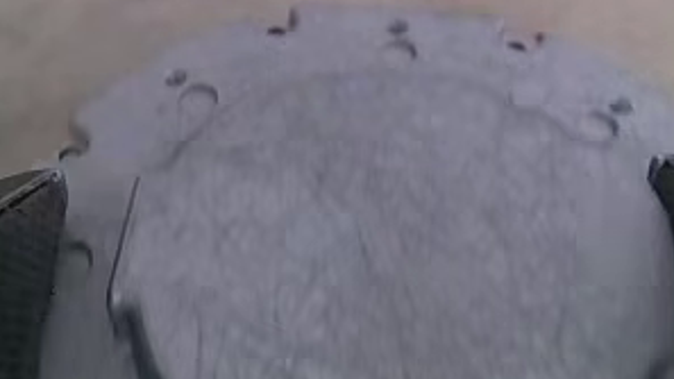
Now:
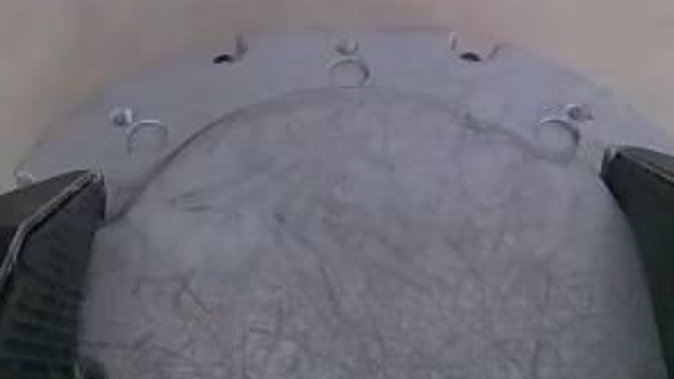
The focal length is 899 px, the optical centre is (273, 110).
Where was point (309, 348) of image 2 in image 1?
moved
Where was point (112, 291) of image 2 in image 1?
moved
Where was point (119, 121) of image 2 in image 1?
moved
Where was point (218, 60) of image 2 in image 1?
moved
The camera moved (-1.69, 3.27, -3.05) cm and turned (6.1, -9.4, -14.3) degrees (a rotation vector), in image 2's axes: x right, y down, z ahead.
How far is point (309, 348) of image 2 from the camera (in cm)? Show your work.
Match in image 1: it moved, so can't triangulate
Depth ≈ 9.0 cm
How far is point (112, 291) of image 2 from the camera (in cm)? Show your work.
Match in image 1: it moved, so can't triangulate
Depth ≈ 9.4 cm
